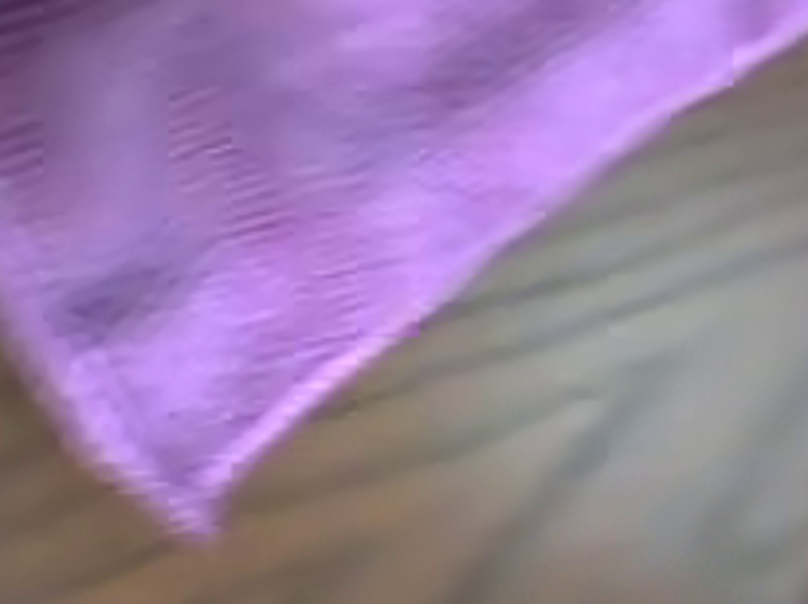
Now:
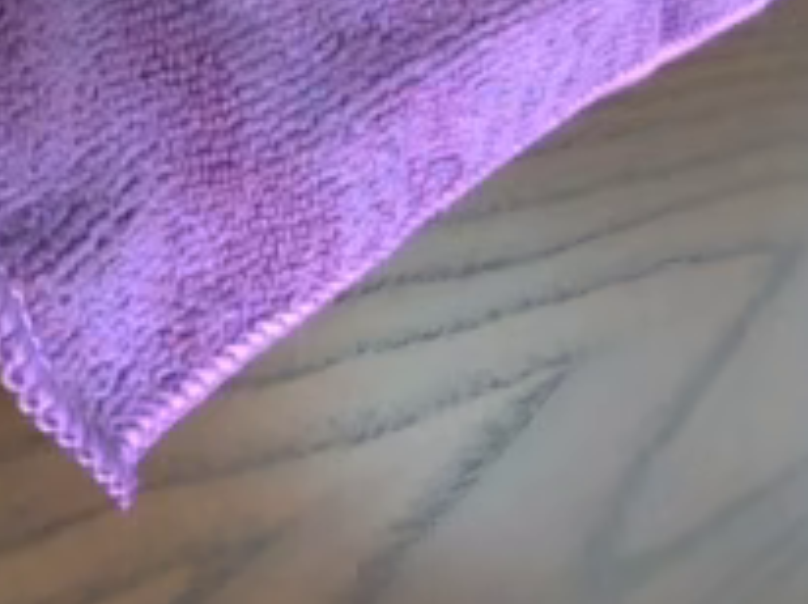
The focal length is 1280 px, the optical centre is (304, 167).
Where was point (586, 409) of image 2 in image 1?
[690, 409]
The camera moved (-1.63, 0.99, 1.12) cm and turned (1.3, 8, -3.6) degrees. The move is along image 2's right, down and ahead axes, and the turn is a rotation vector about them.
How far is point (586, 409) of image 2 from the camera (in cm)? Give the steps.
Match in image 1: (690, 409)
Lens distortion: small
Corrected for the turn = (690, 409) rotated by (-1.3, -8, 3.6) degrees = (487, 449)
Disparity in x = 487 - 586 = -99 px
Pixels from centre = 487 - 304 = 183 px
Depth = (focal length * move right - pixels from centre * move ahead) / disparity = (1280 * (-1.63) - 183 * 1.12) / (-99) = (-2086.4 - 204.96) / (-99) = -2291.36 / (-99) = 23.1 cm
